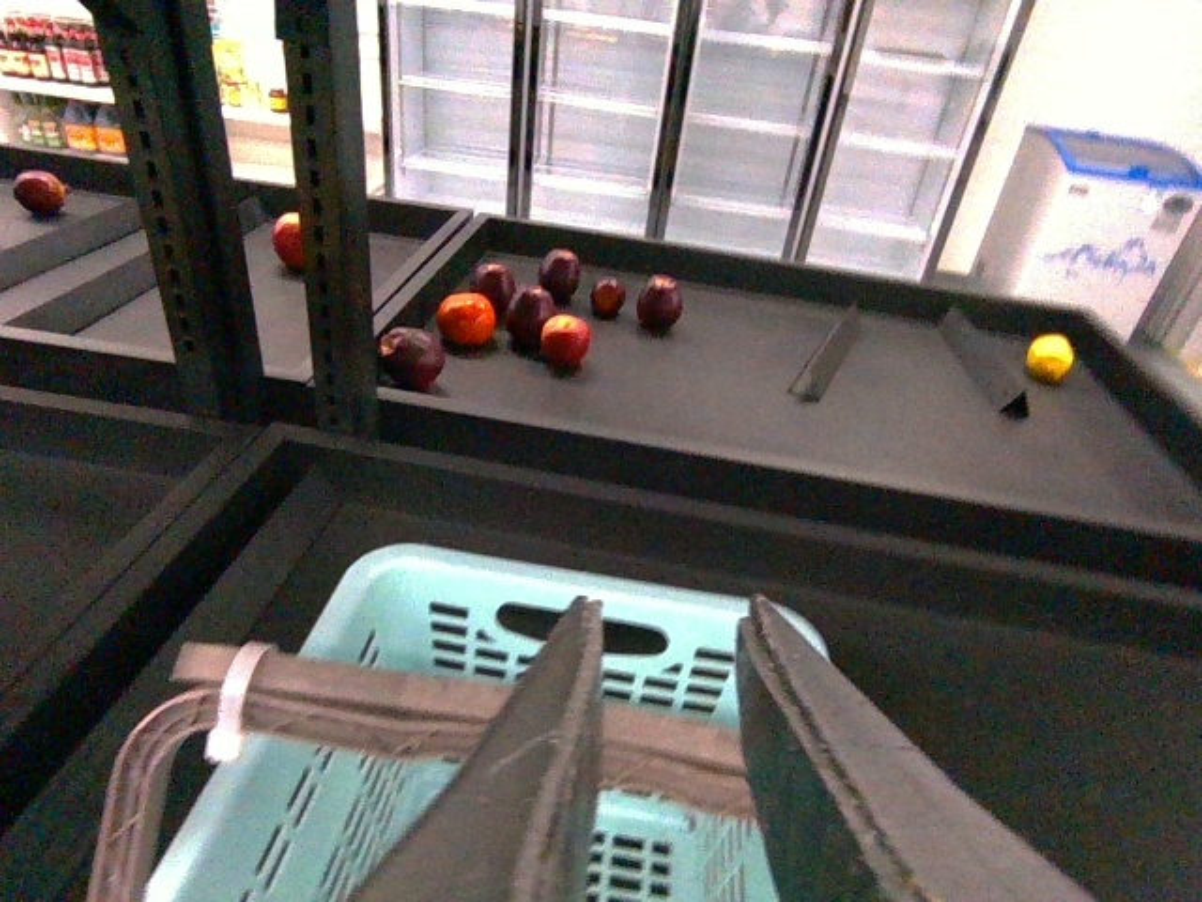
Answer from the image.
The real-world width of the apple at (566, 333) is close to 0.07 meters.
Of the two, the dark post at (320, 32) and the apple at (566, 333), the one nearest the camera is the dark post.
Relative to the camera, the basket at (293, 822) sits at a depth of 0.36 meters.
